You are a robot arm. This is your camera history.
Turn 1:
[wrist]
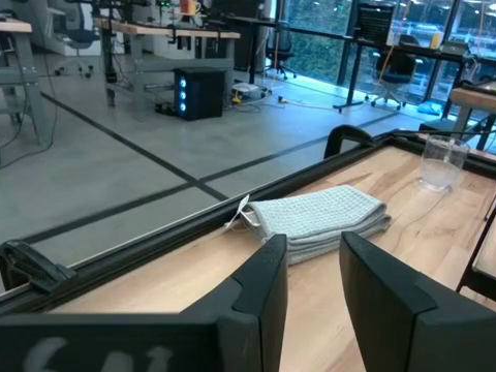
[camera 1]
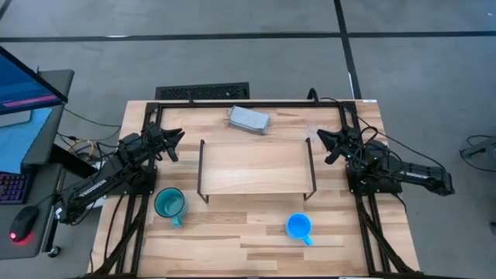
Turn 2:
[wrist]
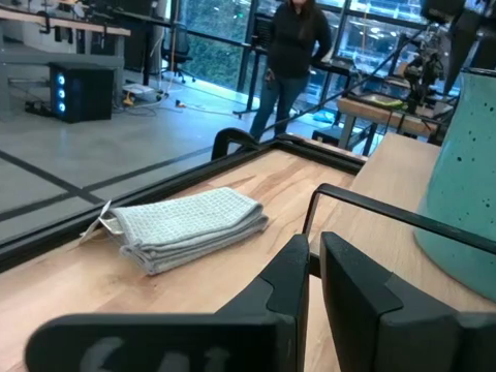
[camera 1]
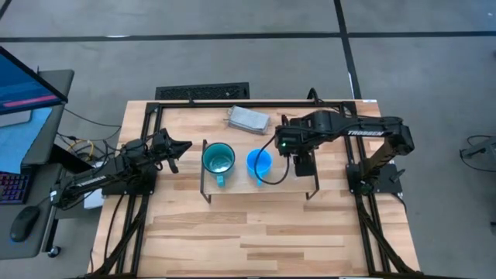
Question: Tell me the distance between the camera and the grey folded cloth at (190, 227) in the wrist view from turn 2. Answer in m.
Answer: Close to 0.406 metres.

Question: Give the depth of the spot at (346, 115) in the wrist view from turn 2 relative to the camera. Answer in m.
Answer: 2.168 metres.

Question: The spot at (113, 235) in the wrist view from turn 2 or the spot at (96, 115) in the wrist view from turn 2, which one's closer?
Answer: The spot at (113, 235) in the wrist view from turn 2.

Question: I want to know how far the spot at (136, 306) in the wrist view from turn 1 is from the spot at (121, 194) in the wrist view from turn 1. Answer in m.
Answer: About 2.003 metres, straight-line.

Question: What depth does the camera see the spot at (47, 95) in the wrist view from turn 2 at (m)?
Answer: 3.397 metres.

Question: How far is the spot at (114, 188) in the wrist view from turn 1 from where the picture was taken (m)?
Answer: Around 2.236 metres.

